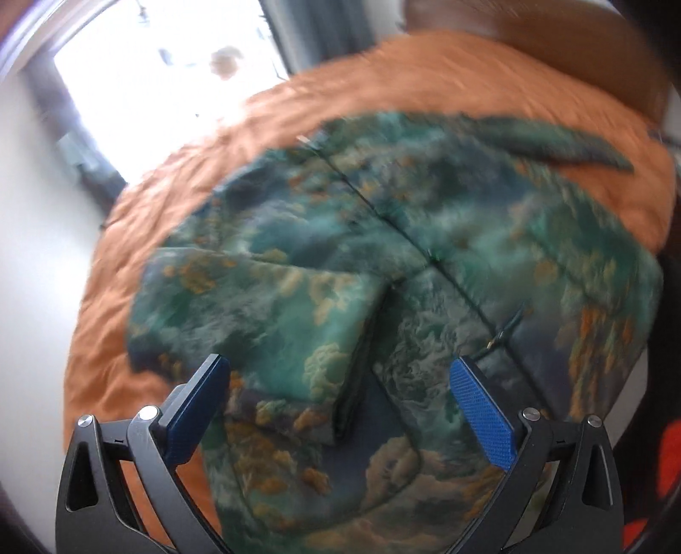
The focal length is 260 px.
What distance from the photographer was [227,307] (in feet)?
0.783

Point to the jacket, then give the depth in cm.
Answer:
(426, 264), 23.0 cm

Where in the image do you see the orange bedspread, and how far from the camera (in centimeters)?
[426,81], 61.1 centimeters

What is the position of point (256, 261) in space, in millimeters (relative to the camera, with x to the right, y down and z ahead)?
(-90, -22, 277)

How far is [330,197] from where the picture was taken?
329mm

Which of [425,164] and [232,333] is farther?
[425,164]

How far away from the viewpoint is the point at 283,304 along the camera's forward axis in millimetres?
232

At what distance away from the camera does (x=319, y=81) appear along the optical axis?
33.55 inches

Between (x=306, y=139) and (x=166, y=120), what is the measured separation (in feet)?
7.627

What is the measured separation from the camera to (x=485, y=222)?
0.236m

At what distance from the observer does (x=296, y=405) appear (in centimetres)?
17.5

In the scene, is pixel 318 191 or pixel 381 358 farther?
pixel 318 191

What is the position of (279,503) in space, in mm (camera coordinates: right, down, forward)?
(-46, 168, 143)

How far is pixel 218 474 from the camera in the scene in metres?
0.166

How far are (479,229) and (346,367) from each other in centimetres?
18.4

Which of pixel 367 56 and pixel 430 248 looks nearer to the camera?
pixel 430 248

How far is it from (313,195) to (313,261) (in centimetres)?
12.0

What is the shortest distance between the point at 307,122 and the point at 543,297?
603 mm

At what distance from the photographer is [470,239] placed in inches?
9.09
